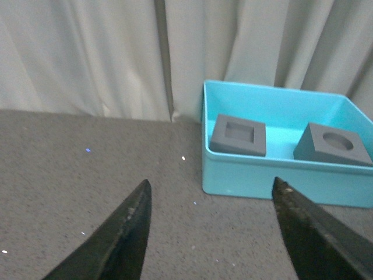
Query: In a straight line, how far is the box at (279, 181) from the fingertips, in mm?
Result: That's about 29mm.
